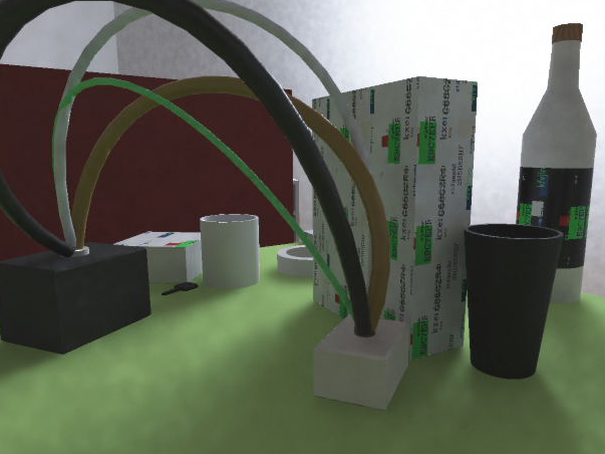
Operator: What's the camera's distance to the box at x=415, y=198? Use a full sentence.
Robot: The distance from the camera to the box at x=415, y=198 comes out to 34.7cm.
Operator: Is the mug at x=230, y=250 farther from the camera than the cup at x=509, y=294? Yes or no?
Robot: yes
Operator: For this image, determine the depth of the bottle at x=560, y=163. Use a full sentence.
Robot: The photo places the bottle at x=560, y=163 at a depth of 47.7cm.
Operator: Along the optical axis, what's the offset from point x=186, y=26 to point x=173, y=263? Use a full sentence.
Robot: Relative to the camera, point x=173, y=263 is deeper than point x=186, y=26 by 40.1cm.
